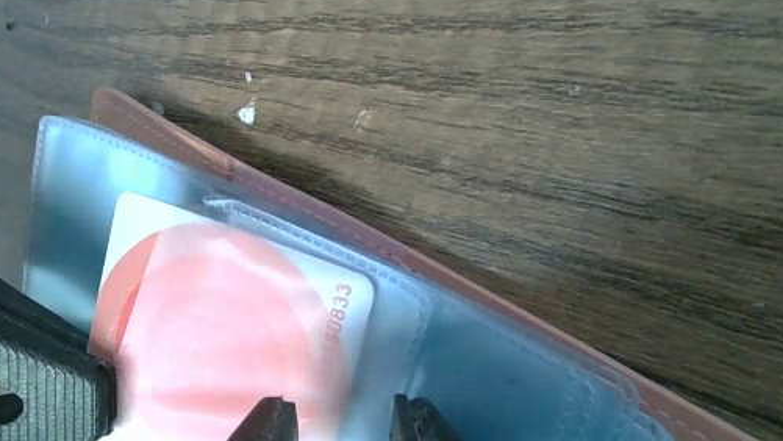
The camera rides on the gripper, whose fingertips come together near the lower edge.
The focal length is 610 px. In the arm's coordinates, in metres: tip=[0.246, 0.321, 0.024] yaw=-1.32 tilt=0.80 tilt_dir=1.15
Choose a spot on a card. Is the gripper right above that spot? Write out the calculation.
Card: at (219, 318)
Going straight down, the gripper lands at: (369, 426)
Offset right in the image ≈ -0.027 m
Offset up in the image ≈ 0.016 m
Image right, in the arm's axes = (cos(yaw), sin(yaw)) = (cos(-1.32), sin(-1.32)) = (0.248, -0.969)
Image up, in the arm's axes = (-sin(yaw), cos(yaw)) = (0.969, 0.248)
Move = offset right * image right + offset up * image up = -0.027 * (0.248, -0.969) + 0.016 * (0.969, 0.248) = (0.009, 0.030) m
Goal = tip + move = (0.246, 0.321) + (0.009, 0.030) = (0.255, 0.351) m
Distance to move = sqrt(0.009^2 + 0.030^2) = 0.031 m
Lined up (within 0.02 m)? 0.031 >= 0.02, so no
